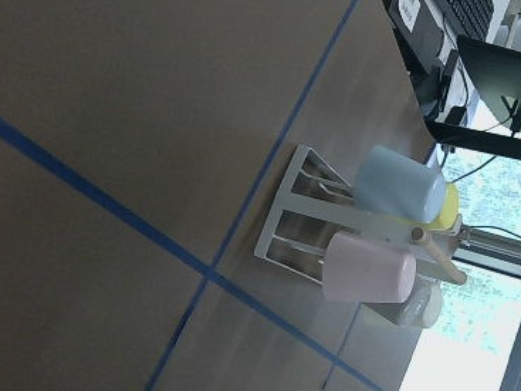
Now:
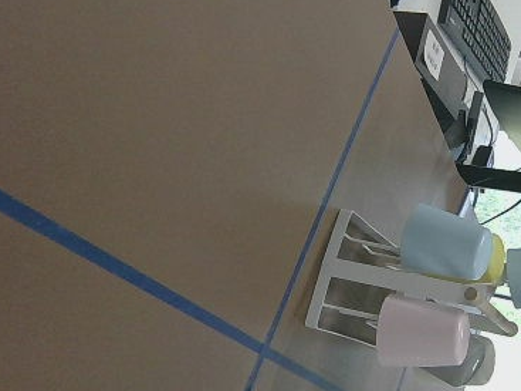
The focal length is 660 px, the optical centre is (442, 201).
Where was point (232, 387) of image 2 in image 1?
[173, 304]
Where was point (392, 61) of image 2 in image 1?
[362, 4]
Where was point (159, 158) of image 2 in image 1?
[109, 66]
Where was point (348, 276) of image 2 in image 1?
[300, 210]
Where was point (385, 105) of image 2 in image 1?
[352, 47]
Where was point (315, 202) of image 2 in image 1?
[272, 134]
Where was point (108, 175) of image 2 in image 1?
[54, 75]
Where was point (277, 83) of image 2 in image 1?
[238, 8]
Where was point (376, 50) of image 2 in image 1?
out of view
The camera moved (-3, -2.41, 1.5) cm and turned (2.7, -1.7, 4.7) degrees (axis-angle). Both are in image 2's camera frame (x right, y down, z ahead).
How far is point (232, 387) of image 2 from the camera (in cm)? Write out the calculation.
Same point in image 1: (173, 304)
Lens distortion: small
Without the rotation = (173, 304) rotated by (-2.7, 1.7, -4.7) degrees = (204, 356)
Disparity in y = 356 - 387 = -31 px
Pixels from centre = 356 - 201 = 155 px
Depth = (focal length × move down - pixels from centre × move ahead) / disparity = (660 × (-2.41) - 155 × 1.5) / (-31) = (-1590.6 - 232.5) / (-31) = -1823.1 / (-31) = 58.8 cm
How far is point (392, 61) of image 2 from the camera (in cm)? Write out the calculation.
Same point in image 1: (362, 4)
Lens distortion: small
Without the rotation = (362, 4) rotated by (-2.7, 1.7, -4.7) degrees = (368, 44)
Disparity in x = 368 - 392 = -24 px
Pixels from centre = 368 - 442 = -74 px
Depth = (focal length × move right - pixels from centre × move ahead) / disparity = (660 × (-3) - (-74) × 1.5) / (-24) = (-1980 - (-111)) / (-24) = -1869 / (-24) = 77.9 cm
